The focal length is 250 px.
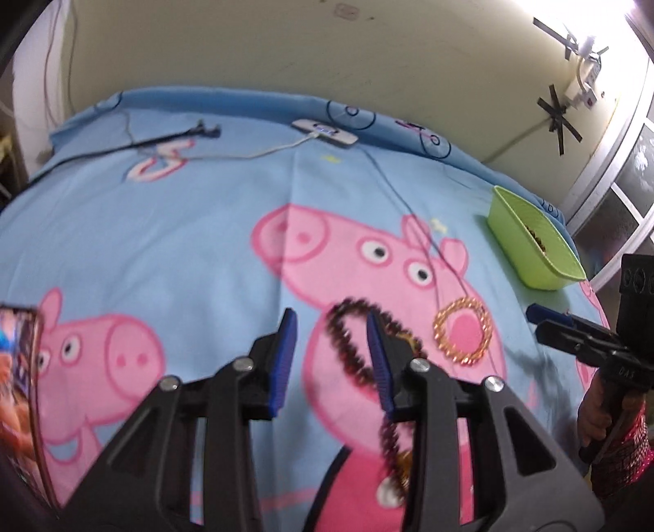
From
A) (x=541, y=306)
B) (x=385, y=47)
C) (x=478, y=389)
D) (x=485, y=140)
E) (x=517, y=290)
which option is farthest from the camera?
(x=485, y=140)

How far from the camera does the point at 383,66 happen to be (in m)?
0.31

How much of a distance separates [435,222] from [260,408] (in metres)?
0.27

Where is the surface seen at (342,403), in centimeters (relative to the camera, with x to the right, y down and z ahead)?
(0.7, 8.2, 12.7)

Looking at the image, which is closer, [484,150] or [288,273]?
[288,273]

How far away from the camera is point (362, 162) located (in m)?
0.32

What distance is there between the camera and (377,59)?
0.974 ft

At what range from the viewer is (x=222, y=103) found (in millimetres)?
310

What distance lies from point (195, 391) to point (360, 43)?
0.43 m

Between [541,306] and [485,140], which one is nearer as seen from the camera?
[541,306]

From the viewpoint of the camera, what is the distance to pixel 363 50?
0.29m

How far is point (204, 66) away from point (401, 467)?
51.8 centimetres

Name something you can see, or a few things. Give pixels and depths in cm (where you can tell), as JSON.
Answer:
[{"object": "gold chain bracelet", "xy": [462, 334]}, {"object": "white charger", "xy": [325, 131], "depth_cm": 33.9}, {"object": "phone", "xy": [19, 368]}, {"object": "dark bead strand", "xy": [348, 340]}]

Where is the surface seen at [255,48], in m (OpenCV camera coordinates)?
(-0.113, -0.318, 0.269)

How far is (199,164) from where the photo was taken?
0.751 ft

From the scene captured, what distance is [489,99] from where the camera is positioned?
13.12 inches

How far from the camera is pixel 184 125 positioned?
10.75 inches

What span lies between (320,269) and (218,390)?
12.9cm
